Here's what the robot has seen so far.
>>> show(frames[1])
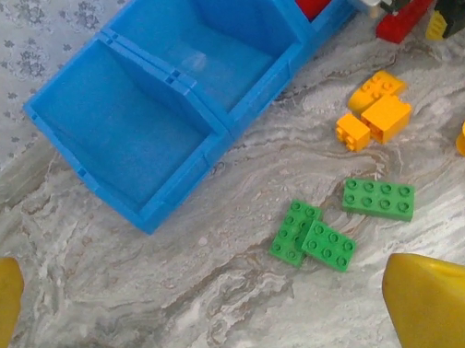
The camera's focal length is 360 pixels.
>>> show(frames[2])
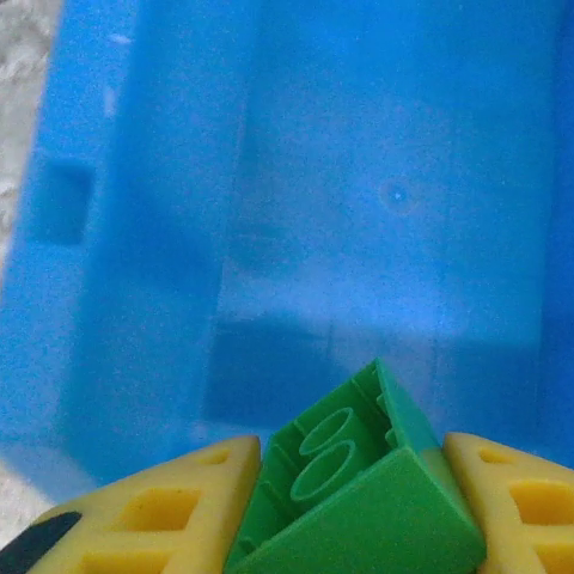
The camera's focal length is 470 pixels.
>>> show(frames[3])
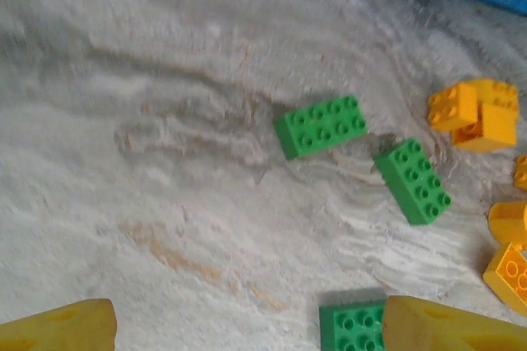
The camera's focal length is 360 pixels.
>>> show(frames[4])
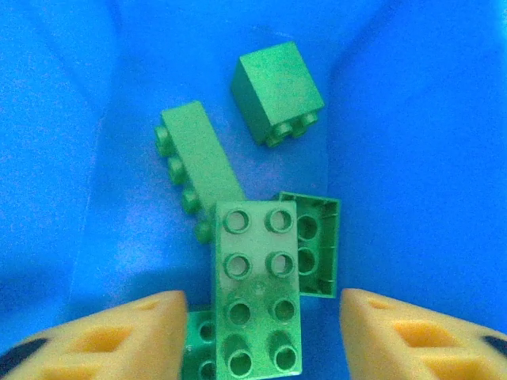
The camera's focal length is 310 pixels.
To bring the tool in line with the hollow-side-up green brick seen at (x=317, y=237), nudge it right.
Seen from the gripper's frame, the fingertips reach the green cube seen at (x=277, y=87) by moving 7mm to the right, 52mm up and 89mm forward.
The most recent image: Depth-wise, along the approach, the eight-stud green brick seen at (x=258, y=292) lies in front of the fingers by 20mm.
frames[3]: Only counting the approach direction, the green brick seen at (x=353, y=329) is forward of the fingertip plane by 104mm.
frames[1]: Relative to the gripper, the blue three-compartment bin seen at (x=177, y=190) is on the left.
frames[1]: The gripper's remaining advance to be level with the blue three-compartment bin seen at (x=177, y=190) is 283mm.
